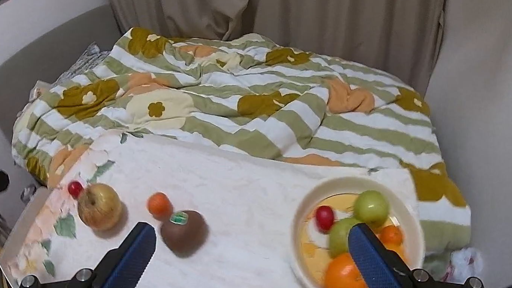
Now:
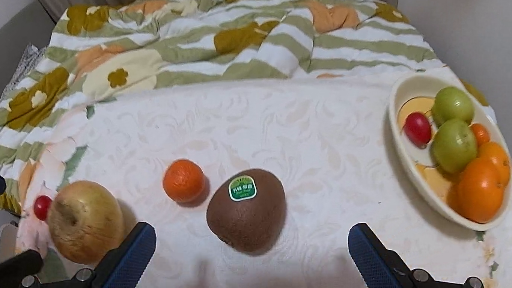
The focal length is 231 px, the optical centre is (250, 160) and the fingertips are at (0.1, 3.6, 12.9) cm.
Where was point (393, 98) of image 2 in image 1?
[308, 192]
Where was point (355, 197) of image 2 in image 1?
[249, 248]
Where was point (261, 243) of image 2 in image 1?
[181, 249]
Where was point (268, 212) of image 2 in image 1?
[186, 235]
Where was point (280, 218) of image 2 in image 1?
[196, 242]
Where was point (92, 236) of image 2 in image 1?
[100, 214]
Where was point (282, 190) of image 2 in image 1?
[205, 228]
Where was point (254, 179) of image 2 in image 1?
[188, 216]
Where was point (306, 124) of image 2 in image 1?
[243, 194]
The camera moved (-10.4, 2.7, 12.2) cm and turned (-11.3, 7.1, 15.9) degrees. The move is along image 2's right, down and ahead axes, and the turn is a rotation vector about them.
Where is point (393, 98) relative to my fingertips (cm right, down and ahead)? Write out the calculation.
Same point in image 1: (308, 192)
Lens distortion: too large to triangulate
Depth ≈ 19.4 cm
Right of the camera ≈ 14.4 cm
Down from the camera ≈ -6.2 cm
Offset = (right, down, depth) − fingertips = (14.4, -6.2, 19.4) − (0.1, 3.6, 12.9) = (14.3, -9.8, 6.5) cm
Would the fingertips close on that exact spot? no
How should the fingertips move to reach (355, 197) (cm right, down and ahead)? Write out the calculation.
Same point in image 1: (249, 248)
Lens distortion: small
Without the rotation = (249, 248) rotated by (11.3, -7.1, -15.9) degrees = (238, 200)
Shift in x = 238 − 355 = -117 px
Pixels from centre = 238 − 250 = -12 px
Depth = (focal length × move right − pixels from centre × move ahead) ÷ shift = (231 × (-10.4) − (-12) × 12.2) ÷ (-117) = (-2402.4 − (-146.4)) ÷ (-117) = -2256 ÷ (-117) = 19.3 cm
Right of the camera ≈ 9.5 cm
Down from the camera ≈ 3.3 cm
Offset = (right, down, depth) − fingertips = (9.5, 3.3, 19.3) − (0.1, 3.6, 12.9) = (9.4, -0.3, 6.4) cm
Would the fingertips close on that exact spot? no
